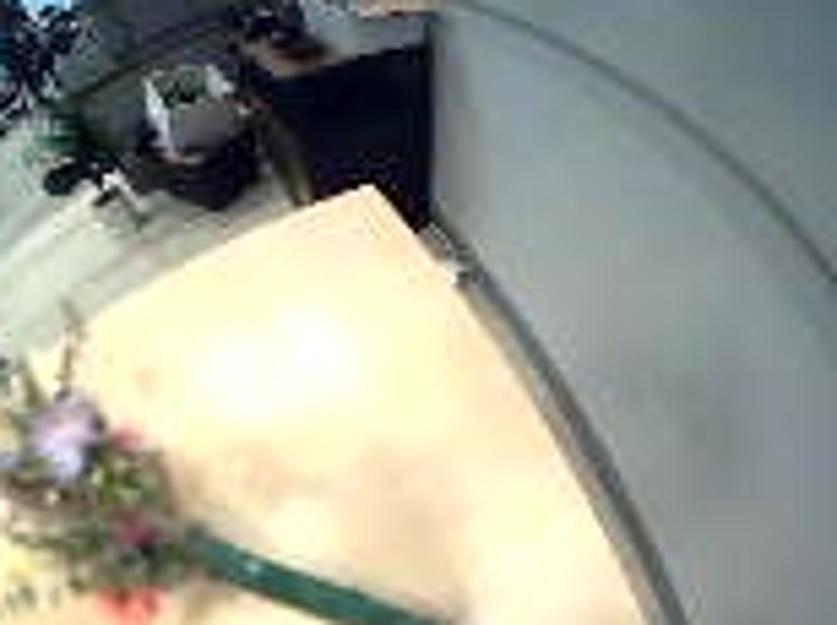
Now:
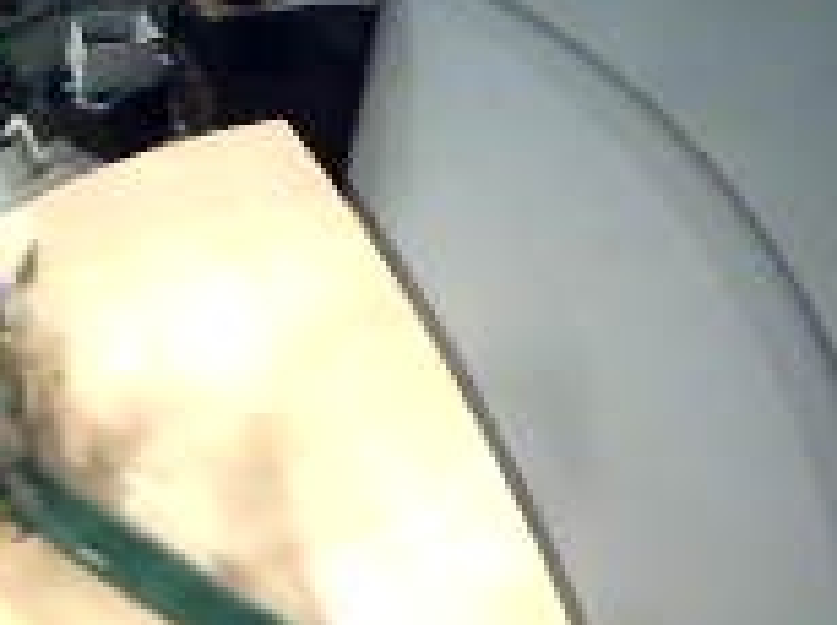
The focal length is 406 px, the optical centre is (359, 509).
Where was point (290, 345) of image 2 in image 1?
[402, 386]
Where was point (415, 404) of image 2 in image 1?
[501, 426]
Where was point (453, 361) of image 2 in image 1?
[547, 372]
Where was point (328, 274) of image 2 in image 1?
[427, 326]
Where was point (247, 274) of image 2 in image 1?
[364, 332]
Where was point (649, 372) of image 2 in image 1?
[721, 374]
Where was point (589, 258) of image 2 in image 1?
[656, 270]
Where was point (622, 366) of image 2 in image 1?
[697, 370]
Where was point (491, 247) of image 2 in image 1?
[570, 265]
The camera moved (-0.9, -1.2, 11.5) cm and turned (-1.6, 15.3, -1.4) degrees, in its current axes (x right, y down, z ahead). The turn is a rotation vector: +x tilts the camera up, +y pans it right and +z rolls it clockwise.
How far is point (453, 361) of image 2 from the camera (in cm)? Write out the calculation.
Same point in image 1: (547, 372)
Lens distortion: too large to triangulate
Depth ≈ 112.5 cm
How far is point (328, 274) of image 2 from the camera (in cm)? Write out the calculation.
Same point in image 1: (427, 326)
Lens distortion: too large to triangulate
Depth ≈ 35.7 cm
